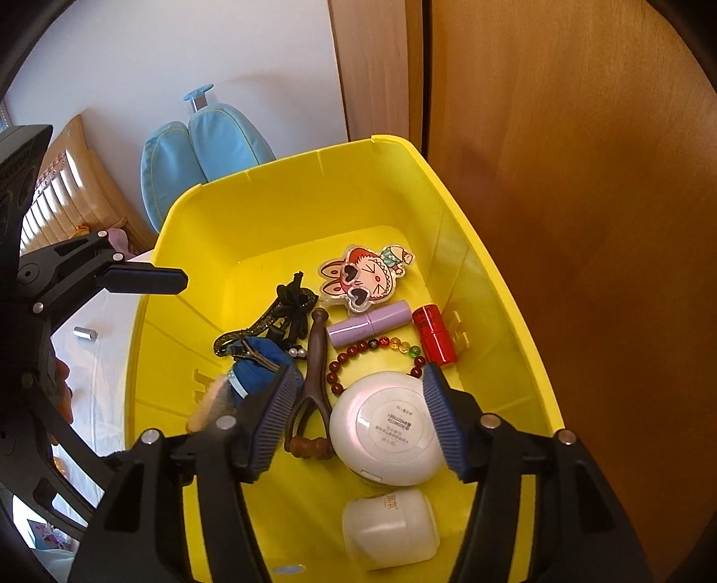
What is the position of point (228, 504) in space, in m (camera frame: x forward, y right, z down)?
(0.044, -0.030, 0.047)

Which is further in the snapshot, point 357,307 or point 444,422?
point 357,307

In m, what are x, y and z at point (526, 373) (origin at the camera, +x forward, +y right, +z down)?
(0.115, 0.082, 0.037)

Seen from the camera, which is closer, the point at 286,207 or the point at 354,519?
the point at 354,519

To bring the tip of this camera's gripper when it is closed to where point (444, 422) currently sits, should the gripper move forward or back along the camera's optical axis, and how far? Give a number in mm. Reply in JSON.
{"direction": "back", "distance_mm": 46}

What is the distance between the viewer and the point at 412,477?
14.2 centimetres

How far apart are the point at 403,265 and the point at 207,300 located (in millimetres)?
199

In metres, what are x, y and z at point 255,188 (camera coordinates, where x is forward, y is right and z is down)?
(0.236, -0.103, -0.106)

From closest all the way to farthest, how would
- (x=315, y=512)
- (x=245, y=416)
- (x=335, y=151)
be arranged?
(x=245, y=416) → (x=315, y=512) → (x=335, y=151)

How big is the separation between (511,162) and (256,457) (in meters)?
0.242

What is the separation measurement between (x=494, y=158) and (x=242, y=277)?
0.292 meters

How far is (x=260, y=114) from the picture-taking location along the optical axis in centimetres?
81.0

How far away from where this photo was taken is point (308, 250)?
12.20 inches

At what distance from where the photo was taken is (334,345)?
0.230 meters

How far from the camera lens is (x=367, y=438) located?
0.505 ft

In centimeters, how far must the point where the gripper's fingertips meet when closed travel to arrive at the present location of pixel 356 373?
10.5

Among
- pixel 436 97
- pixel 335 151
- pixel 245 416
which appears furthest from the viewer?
pixel 436 97

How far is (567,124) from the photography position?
0.339 feet

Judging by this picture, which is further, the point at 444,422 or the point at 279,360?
the point at 279,360

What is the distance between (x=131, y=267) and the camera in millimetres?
114

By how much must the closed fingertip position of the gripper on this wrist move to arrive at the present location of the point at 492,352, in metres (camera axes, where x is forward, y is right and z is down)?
(0.027, 0.081, -0.003)

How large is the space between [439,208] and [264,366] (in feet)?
0.551

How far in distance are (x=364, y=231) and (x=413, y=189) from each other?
0.326 ft

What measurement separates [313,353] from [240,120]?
675 millimetres

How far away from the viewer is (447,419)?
8.1 centimetres

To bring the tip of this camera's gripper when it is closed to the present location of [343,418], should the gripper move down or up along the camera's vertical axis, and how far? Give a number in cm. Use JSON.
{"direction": "down", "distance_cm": 4.1}

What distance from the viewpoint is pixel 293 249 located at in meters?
0.313
